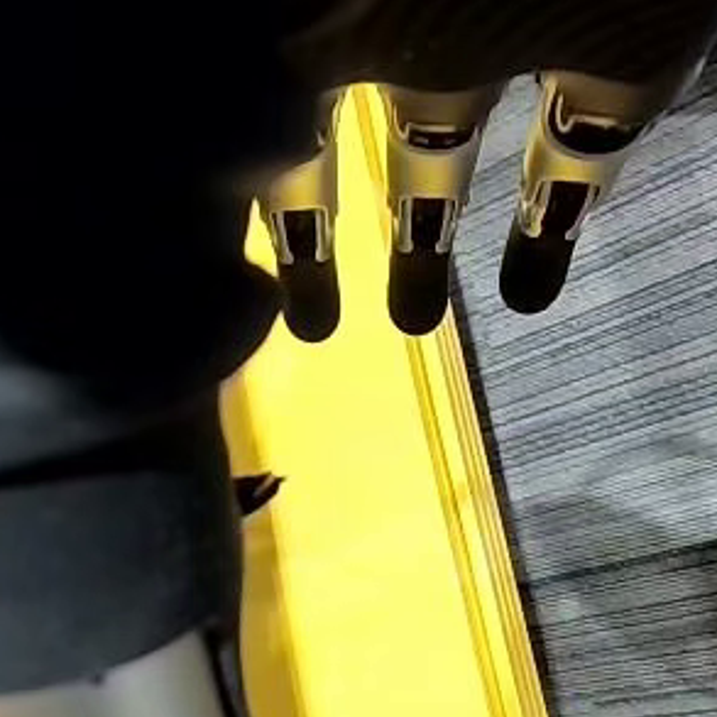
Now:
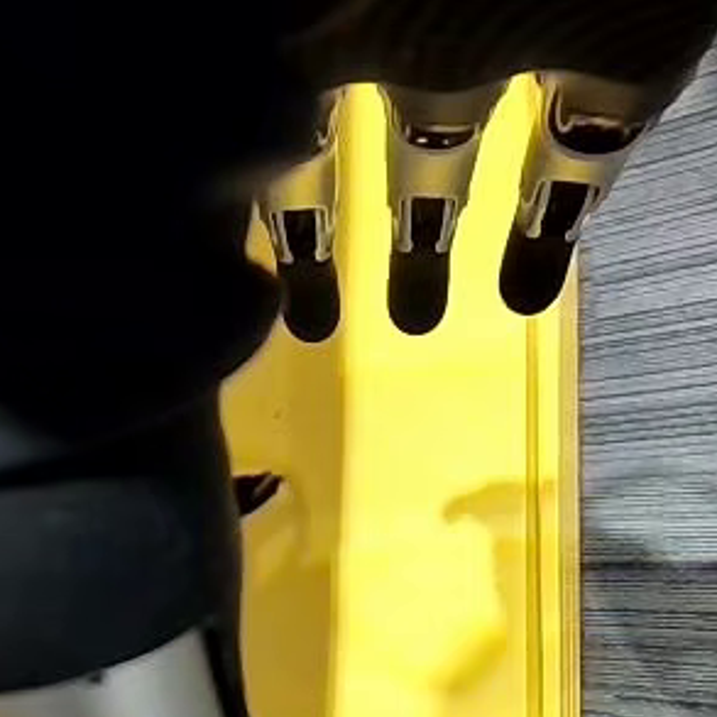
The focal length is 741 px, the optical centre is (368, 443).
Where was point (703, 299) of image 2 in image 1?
[582, 312]
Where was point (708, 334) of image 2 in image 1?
[595, 342]
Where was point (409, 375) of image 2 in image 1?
[318, 451]
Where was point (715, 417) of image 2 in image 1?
[620, 418]
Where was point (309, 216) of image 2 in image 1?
on the gripper
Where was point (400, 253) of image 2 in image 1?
on the gripper
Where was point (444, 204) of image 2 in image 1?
on the gripper
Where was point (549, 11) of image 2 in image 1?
on the gripper
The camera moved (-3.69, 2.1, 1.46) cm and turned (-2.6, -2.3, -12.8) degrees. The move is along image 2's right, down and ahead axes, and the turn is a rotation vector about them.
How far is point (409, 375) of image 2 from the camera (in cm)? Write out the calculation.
Match in image 1: (318, 451)
Lens distortion: small
Without the rotation = (318, 451) rotated by (2.6, 2.3, 12.8) degrees = (351, 410)
Parallax in x = 351 − 409 = -58 px
Pixels from centre = 351 − 368 = -17 px
Depth = (focal length × move right − pixels from centre × move ahead) / parallax = (741 × (-3.69) − (-17) × 1.46) / (-58) = (-2734.29 − (-24.82)) / (-58) = -2709.47 / (-58) = 46.7 cm
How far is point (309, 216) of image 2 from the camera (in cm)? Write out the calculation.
Match in image 1: it moves with the camera, so can't triangulate
Estimated depth ≈ 13.5 cm
